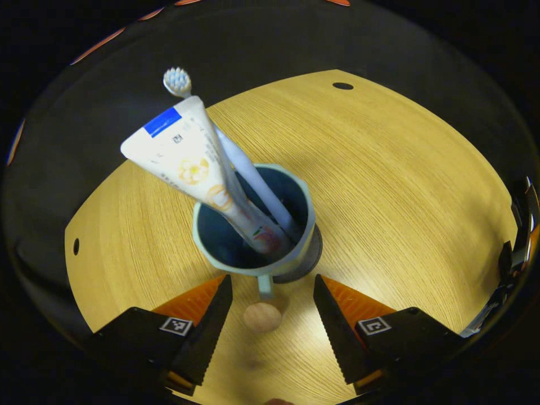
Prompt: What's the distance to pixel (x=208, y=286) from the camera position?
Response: 11.7 cm

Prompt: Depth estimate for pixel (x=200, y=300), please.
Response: 9.4 cm

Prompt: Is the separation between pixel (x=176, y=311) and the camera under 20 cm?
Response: yep

